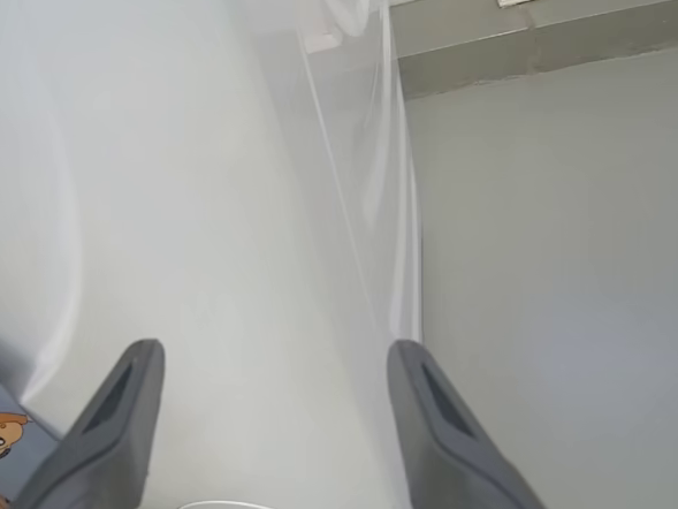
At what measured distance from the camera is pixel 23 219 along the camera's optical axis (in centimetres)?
19.8

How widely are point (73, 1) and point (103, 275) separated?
0.310 feet

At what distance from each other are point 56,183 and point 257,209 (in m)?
0.07

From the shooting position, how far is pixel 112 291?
7.65 inches

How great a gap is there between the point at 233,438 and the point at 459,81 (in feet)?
2.21

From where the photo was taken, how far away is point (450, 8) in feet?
2.83

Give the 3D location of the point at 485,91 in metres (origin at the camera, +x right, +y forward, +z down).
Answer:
(0.194, 0.801, -0.218)

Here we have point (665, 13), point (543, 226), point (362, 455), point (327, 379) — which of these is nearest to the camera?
point (327, 379)

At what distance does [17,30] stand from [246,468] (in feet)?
0.71

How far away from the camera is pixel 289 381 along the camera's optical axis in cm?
21.9

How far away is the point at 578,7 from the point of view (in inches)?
30.85

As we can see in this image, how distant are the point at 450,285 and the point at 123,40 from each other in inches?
18.32

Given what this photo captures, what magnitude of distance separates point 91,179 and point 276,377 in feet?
0.34

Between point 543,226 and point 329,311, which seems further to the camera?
point 543,226

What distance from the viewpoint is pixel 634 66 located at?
75.5cm

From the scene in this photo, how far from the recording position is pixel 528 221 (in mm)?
602

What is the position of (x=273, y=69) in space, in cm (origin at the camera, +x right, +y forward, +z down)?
(-1.6, 14.2, -4.6)

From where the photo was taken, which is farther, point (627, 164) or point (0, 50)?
point (627, 164)

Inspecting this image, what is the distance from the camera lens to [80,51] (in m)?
0.13

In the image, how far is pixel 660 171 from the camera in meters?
0.61

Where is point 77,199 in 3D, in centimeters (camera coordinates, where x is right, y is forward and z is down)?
(-8.3, 17.3, -1.8)

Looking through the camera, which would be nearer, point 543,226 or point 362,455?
point 362,455

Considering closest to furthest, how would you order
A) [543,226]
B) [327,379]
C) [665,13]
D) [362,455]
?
[327,379], [362,455], [543,226], [665,13]
